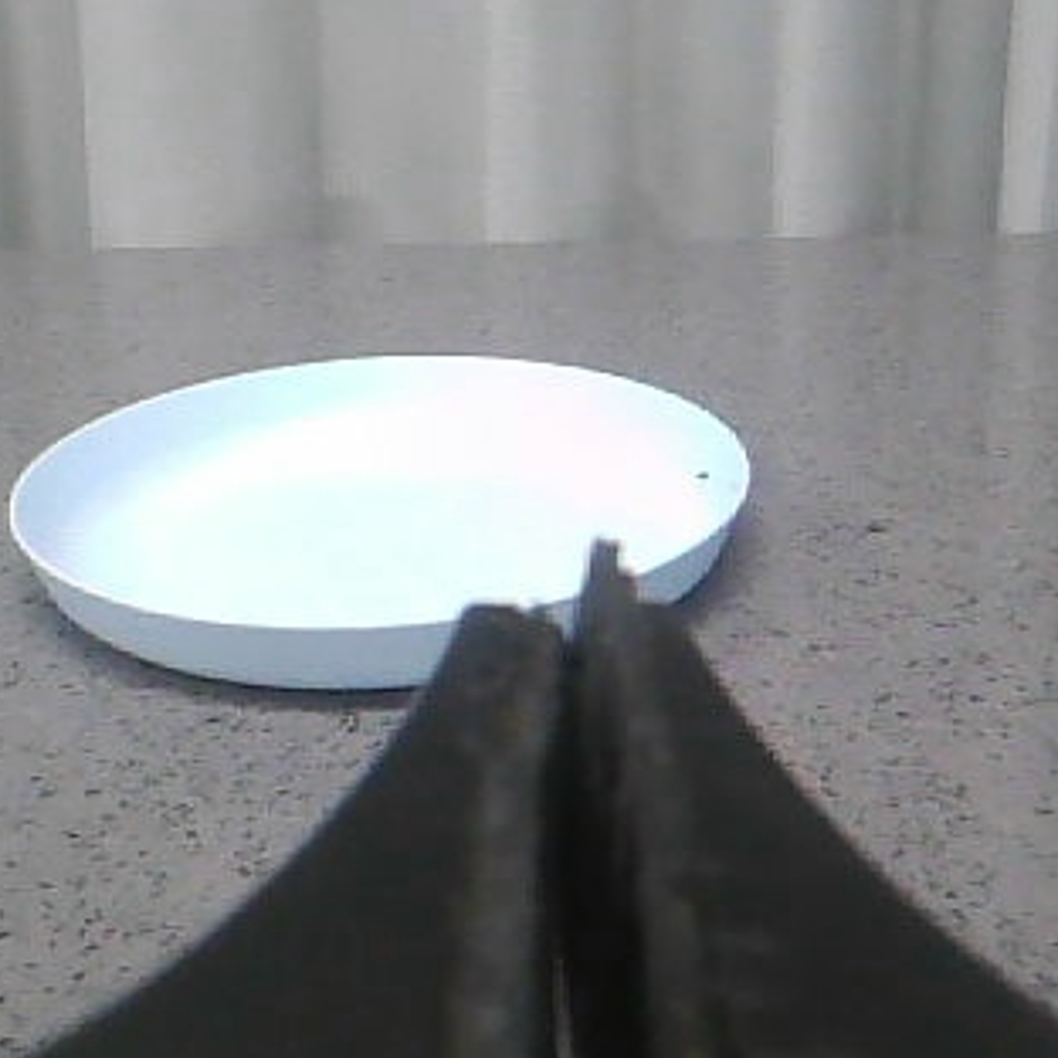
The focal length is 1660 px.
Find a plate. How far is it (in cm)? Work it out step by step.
Position in the image: (289, 527)
Opposite edges: (11, 522), (730, 522)
Size in the image = 730 − 11 = 719 px
True size ≈ 17.6 cm
Depth = focal length × true size / size in the image = 1660 × 17.6 / 719 = 40.6 cm
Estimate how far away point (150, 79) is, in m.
0.733
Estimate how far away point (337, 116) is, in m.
0.762
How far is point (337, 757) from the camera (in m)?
0.332
